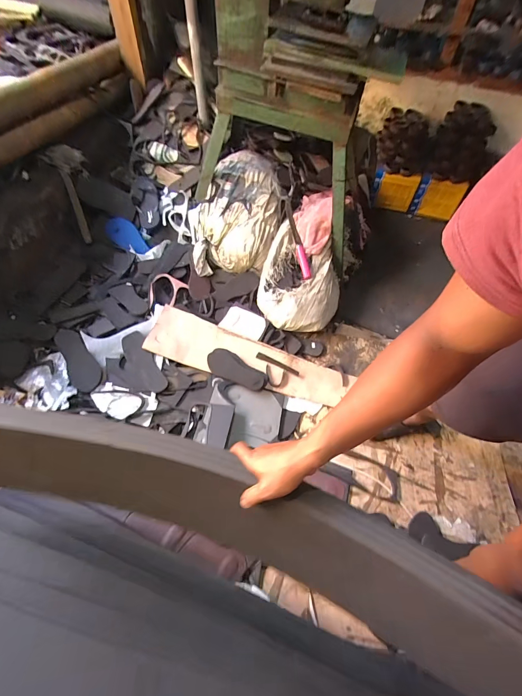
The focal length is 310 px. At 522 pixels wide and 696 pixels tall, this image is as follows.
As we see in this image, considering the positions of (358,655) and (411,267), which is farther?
(411,267)

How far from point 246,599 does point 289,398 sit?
2.015ft

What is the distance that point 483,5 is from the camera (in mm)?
1568

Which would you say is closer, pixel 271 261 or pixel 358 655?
pixel 358 655

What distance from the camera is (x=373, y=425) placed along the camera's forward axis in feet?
1.287

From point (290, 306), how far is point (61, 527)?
37.86 inches

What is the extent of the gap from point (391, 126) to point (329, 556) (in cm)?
200.6

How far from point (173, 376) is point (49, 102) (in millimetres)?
1181

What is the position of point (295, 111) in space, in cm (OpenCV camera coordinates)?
(11.9, -77.7, 106.7)

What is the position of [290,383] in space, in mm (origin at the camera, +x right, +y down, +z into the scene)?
(118, 139, 1184)

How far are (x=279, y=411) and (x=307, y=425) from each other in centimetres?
11.6

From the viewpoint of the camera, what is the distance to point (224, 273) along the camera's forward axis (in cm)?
136.8

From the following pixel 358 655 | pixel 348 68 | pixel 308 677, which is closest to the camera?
pixel 308 677

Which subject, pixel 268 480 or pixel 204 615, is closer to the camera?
pixel 268 480

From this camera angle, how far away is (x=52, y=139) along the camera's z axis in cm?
128.8

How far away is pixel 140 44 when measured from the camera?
1293 millimetres

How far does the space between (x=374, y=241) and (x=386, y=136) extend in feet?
1.712

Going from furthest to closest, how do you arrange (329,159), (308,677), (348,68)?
(329,159) → (348,68) → (308,677)

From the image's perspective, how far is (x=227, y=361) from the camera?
1.186 m

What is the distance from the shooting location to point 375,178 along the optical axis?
1.757m

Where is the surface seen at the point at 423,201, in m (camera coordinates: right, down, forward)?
(0.965, -0.858, 1.819)

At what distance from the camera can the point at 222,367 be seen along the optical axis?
3.814ft

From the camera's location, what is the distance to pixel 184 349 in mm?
1190
